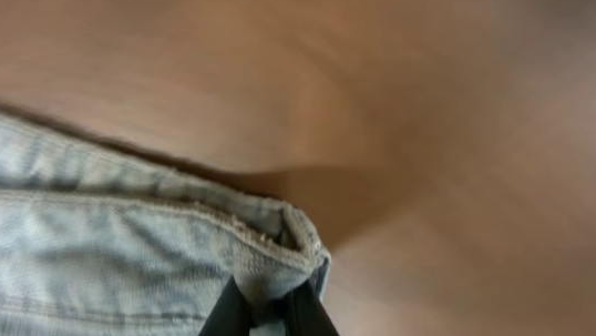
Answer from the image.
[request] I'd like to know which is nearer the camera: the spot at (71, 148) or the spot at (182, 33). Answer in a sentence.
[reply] Between the spot at (182, 33) and the spot at (71, 148), the nearer to the camera turns out to be the spot at (182, 33).
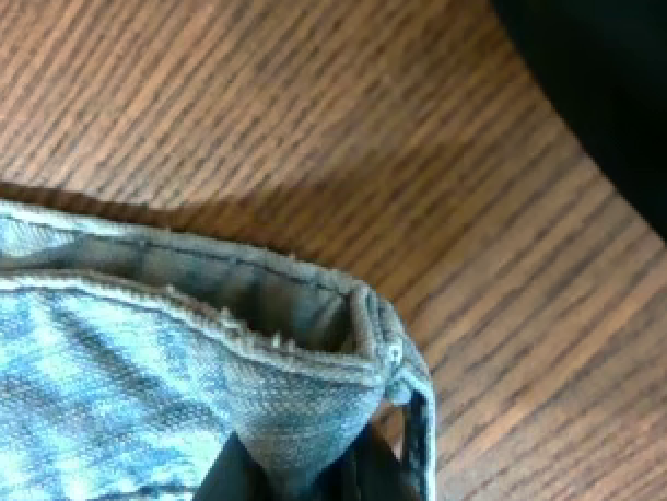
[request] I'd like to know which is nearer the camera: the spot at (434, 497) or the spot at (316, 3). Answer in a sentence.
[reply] Between the spot at (316, 3) and the spot at (434, 497), the nearer to the camera turns out to be the spot at (316, 3).
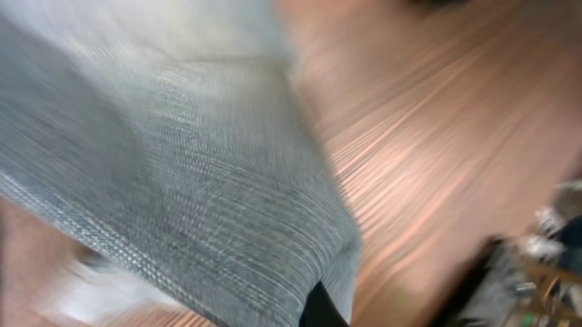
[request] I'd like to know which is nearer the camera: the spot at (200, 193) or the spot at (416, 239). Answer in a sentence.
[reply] Between the spot at (416, 239) and the spot at (200, 193), the nearer to the camera turns out to be the spot at (200, 193).
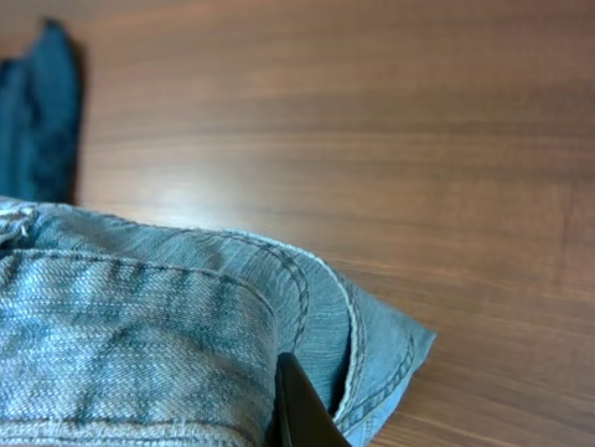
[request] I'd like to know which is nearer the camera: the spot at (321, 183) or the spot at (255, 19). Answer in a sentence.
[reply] Between the spot at (255, 19) and the spot at (321, 183), the nearer to the camera turns out to be the spot at (321, 183).
